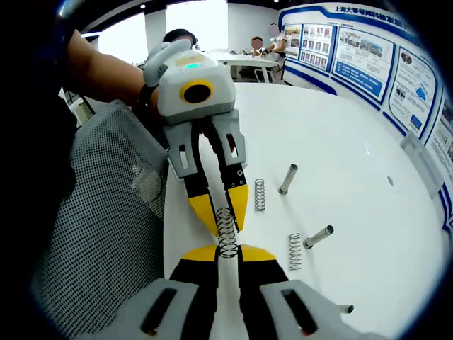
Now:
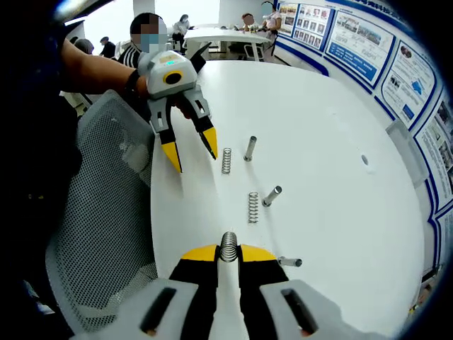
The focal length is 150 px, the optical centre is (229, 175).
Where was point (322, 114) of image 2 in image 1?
[347, 137]
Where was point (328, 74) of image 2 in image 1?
[337, 95]
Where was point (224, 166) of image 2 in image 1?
[257, 201]
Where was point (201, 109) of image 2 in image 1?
moved
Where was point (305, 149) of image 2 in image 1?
[340, 177]
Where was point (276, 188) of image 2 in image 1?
[327, 228]
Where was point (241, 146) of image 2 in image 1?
[275, 176]
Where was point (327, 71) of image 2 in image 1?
[335, 92]
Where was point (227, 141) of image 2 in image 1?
[258, 171]
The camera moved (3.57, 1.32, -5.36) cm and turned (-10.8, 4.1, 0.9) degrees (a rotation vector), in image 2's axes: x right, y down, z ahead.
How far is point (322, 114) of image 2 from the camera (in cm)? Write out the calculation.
Match in image 1: (347, 137)
Lens distortion: too large to triangulate
Depth by eye ~ 41.4 cm
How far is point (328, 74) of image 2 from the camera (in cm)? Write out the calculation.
Match in image 1: (337, 95)
Lens distortion: too large to triangulate
Depth by eye ~ 168.7 cm
